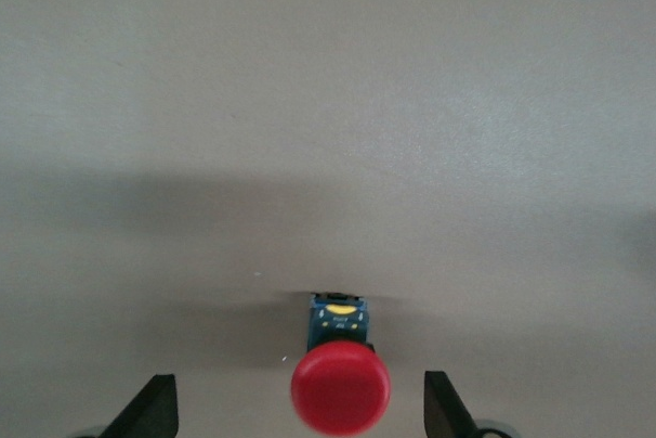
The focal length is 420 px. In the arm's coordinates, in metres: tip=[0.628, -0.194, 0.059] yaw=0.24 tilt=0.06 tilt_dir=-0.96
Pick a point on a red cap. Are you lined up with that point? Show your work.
Red cap: at (341, 387)
Where the gripper would land: (302, 382)
Offset right in the picture ~ 0.015 m
Offset up in the picture ~ -0.003 m
Picture right, in the arm's axes = (cos(yaw), sin(yaw)) = (cos(0.24), sin(0.24)) = (0.971, 0.238)
Picture up, in the arm's axes = (-sin(yaw), cos(yaw)) = (-0.238, 0.971)
Move = offset right * picture right + offset up * picture up = 0.015 * (0.971, 0.238) + (-0.003) * (-0.238, 0.971) = (0.015, 0.001) m
New position = tip + move = (0.628, -0.194) + (0.015, 0.001) = (0.643, -0.193) m
Distance to move = sqrt(0.015**2 + 0.001**2) = 0.015 m
Lined up (within 0.02 m)? 0.015 < 0.02, so yes
